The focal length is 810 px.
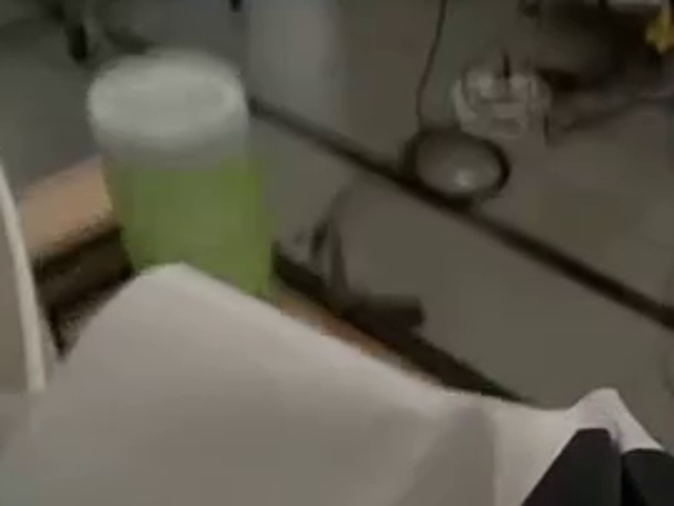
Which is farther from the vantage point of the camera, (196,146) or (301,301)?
(301,301)

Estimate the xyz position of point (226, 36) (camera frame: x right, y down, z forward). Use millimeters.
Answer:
(-322, -670, 2755)

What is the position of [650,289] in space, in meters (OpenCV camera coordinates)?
(0.719, 0.079, 1.788)

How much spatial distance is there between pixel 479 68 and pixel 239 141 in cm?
201.9

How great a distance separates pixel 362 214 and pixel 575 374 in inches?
27.08

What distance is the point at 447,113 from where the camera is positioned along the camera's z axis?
2374 millimetres

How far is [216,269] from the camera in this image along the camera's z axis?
0.67m

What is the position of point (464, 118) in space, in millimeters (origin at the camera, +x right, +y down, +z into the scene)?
(366, -381, 2338)

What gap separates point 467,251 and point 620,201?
465 mm

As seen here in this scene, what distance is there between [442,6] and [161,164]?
249.2 cm

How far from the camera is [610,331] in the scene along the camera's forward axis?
66.36 inches

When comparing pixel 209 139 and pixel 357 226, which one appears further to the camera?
pixel 357 226

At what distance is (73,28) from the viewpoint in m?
2.63

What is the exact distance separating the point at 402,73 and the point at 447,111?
249 mm

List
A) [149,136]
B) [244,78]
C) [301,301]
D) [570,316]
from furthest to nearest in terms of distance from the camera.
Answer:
1. [244,78]
2. [570,316]
3. [301,301]
4. [149,136]

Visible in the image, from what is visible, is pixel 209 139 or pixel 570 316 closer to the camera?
pixel 209 139

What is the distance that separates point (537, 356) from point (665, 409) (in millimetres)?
285

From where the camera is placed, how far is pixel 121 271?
2.677ft

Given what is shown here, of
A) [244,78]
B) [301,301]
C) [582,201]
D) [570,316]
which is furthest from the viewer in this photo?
[244,78]

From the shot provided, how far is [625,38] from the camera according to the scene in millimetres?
2658

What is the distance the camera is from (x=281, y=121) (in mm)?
2364

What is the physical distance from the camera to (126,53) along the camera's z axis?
8.754 feet

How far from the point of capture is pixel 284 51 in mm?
2680
